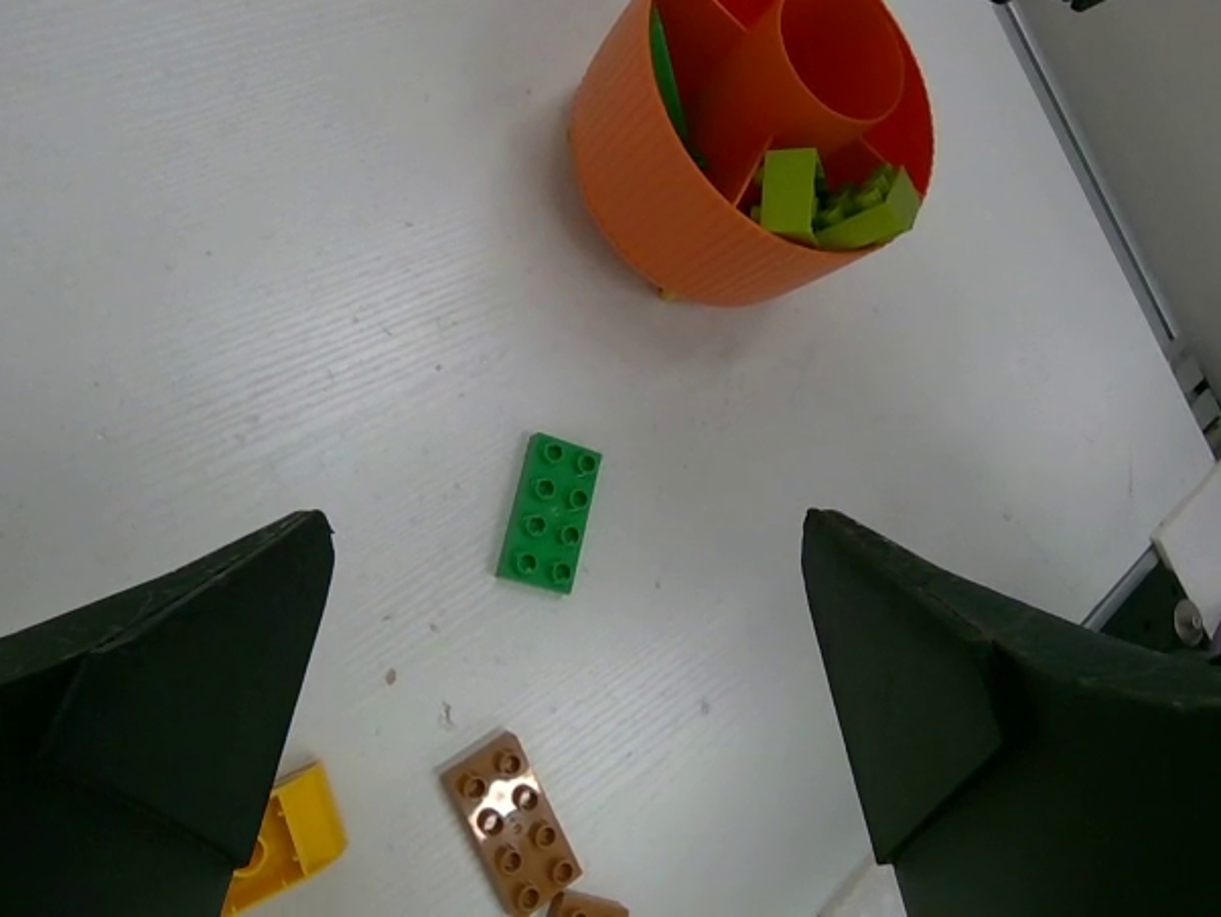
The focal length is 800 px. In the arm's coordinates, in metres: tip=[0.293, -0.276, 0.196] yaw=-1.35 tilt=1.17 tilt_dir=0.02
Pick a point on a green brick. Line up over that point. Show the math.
Green brick: pixel (556, 481)
Going straight down, the gripper lands at: (385, 582)
Error right in the picture ≈ 0.069 m
Error up in the picture ≈ 0.044 m
Picture right, in the arm's axes = (cos(yaw), sin(yaw)) = (cos(-1.35), sin(-1.35)) = (0.219, -0.976)
Picture up, in the arm's axes = (-sin(yaw), cos(yaw)) = (0.976, 0.219)
Move = error right · picture right + error up · picture up = 0.069 · (0.219, -0.976) + 0.044 · (0.976, 0.219) = (0.058, -0.058) m
Target = tip + move = (0.293, -0.276) + (0.058, -0.058) = (0.351, -0.334) m
Length of the move = √(0.058² + (-0.058)²) = 0.082 m
Lined up before moving (within 0.02 m)? 0.082 ≥ 0.02, so no
